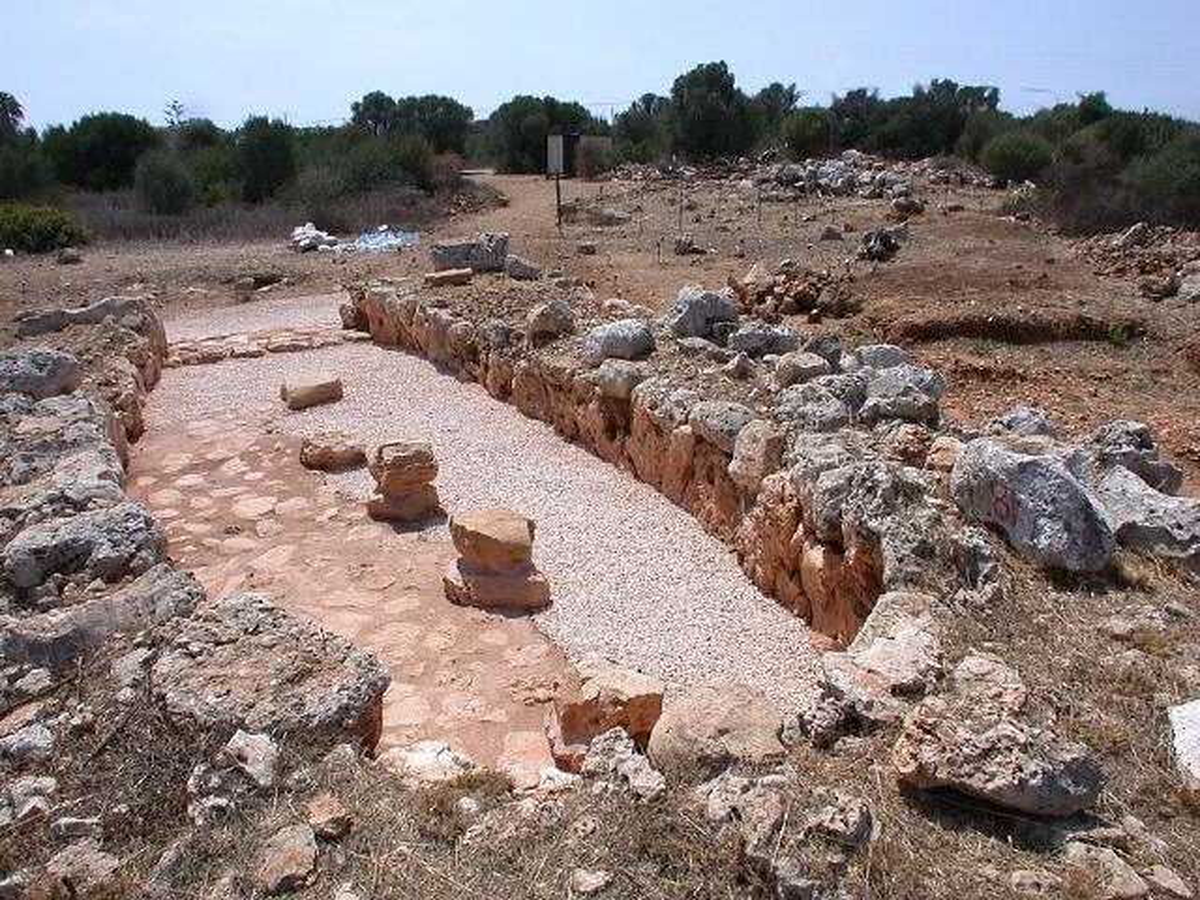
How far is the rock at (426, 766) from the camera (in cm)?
361.6
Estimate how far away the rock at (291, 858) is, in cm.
276.2
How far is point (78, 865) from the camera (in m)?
2.834
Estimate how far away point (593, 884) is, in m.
2.684
